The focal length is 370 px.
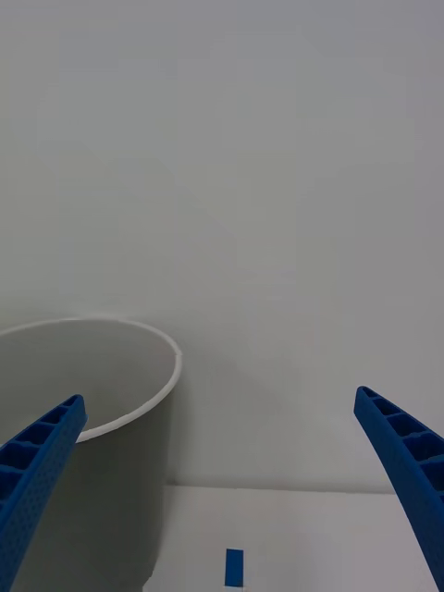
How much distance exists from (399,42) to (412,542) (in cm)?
51.6

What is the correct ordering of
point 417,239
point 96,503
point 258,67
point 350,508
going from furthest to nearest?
point 350,508 > point 417,239 > point 258,67 > point 96,503

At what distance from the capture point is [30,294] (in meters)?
0.407

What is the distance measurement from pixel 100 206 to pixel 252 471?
1.243ft

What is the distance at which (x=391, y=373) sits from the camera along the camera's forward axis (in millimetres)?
421

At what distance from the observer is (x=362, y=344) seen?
0.410 meters

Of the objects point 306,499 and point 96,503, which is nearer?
point 96,503

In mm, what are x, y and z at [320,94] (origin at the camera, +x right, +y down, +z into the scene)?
(92, -185, 326)

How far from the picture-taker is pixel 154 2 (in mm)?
309

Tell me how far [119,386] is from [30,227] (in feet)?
0.657

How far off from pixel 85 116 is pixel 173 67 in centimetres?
9.3

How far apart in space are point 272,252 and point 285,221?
0.110ft

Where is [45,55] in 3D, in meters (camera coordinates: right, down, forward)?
(-0.156, -0.221, 0.326)

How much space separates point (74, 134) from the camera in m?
0.346

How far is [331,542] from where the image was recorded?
1.338ft

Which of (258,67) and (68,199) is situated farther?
(68,199)

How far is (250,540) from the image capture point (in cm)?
40.7

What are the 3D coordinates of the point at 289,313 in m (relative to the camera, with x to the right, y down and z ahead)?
(0.078, 0.016, 0.400)

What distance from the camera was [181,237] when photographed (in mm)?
376

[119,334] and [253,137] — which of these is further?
[119,334]

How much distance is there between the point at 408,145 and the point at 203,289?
242 mm

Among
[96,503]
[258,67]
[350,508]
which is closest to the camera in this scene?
[96,503]

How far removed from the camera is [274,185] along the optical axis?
35.4cm
